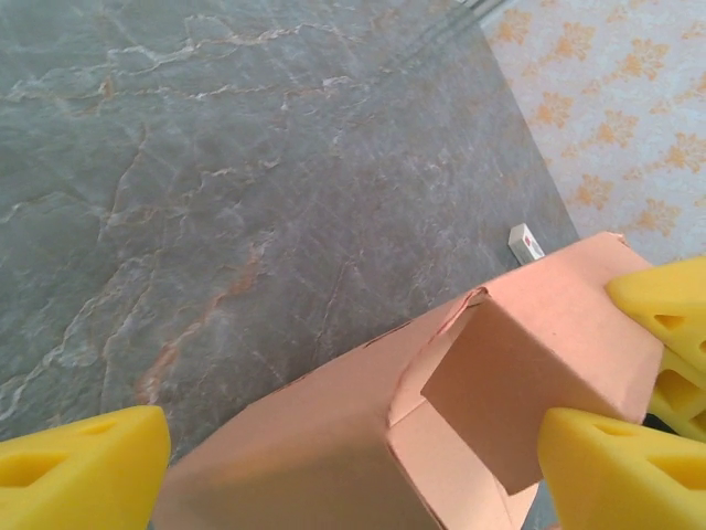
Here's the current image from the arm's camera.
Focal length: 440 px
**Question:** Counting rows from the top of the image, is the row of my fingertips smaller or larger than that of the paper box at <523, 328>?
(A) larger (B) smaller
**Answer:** A

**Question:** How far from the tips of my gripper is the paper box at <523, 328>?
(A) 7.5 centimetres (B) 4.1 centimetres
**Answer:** B

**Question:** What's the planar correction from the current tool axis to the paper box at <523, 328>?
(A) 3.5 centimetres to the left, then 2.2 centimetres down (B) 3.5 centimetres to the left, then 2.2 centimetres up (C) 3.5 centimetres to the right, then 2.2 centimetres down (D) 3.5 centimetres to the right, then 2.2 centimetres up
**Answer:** D

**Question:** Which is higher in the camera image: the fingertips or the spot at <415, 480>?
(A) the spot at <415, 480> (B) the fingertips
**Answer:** B

